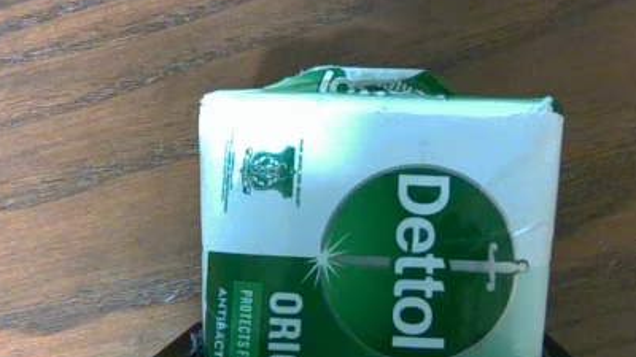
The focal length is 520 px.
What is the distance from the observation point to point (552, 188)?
6.9cm

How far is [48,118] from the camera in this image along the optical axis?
111mm

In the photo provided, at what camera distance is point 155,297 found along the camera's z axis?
4.20 inches

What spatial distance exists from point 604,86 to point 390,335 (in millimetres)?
68

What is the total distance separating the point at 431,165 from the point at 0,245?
92 millimetres

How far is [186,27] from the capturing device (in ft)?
0.36

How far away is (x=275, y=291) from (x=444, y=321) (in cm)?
2.4

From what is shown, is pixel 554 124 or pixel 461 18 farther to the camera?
pixel 461 18

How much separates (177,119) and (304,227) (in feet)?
0.16

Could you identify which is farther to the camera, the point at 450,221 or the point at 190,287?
the point at 190,287

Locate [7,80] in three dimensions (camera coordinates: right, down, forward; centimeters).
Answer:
(-6.4, -2.0, 11.2)

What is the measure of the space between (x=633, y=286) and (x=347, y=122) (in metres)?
0.07

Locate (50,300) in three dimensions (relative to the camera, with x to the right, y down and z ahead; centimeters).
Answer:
(-5.4, 2.5, 10.9)

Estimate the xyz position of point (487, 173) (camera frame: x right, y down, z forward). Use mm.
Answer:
(23, -1, 69)

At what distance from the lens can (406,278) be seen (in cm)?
7.0

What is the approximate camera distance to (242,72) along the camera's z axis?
107 millimetres

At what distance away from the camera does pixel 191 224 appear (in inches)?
4.19

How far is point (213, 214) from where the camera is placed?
2.92 inches

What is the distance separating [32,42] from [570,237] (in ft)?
0.38

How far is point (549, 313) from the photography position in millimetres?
97

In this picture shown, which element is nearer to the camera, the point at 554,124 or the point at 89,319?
the point at 554,124
